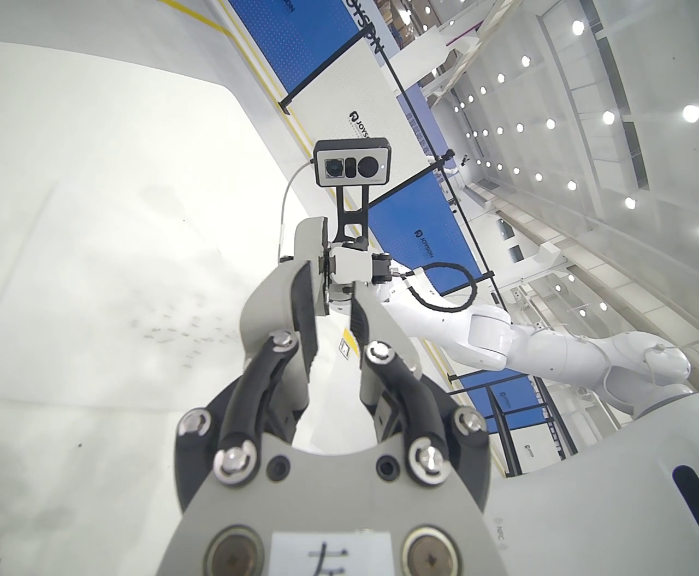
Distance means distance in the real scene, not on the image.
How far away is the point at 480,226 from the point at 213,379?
303.33 inches

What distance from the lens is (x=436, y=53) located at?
5872 mm

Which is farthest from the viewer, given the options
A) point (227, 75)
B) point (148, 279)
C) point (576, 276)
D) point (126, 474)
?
point (576, 276)

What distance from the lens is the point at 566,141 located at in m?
5.235

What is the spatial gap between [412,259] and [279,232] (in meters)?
2.587

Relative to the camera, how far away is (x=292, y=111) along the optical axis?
266.0 cm

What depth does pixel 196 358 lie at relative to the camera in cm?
27.9

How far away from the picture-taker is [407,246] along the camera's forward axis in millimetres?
2880

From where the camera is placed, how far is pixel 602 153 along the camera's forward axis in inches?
182.56

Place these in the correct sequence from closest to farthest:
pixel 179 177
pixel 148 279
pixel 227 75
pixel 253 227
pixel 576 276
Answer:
pixel 148 279 → pixel 179 177 → pixel 253 227 → pixel 227 75 → pixel 576 276

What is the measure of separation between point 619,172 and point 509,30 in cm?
380.2

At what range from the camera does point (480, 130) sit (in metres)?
7.069

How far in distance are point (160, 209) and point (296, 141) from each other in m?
2.787

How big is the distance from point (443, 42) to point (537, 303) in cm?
648.1

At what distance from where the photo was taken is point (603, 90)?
13.295ft

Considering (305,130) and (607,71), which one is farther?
(607,71)

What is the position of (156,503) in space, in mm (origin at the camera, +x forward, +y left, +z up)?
(202, 152, -180)

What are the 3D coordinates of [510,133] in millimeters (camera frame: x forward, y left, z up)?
(6519, -4445, 3985)

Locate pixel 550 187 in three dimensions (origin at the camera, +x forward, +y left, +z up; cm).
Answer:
(619.1, -521.5, 246.9)

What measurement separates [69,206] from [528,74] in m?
8.057

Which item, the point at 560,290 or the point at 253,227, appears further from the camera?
the point at 560,290

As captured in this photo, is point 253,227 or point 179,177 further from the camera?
point 253,227

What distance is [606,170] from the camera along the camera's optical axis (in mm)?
4708
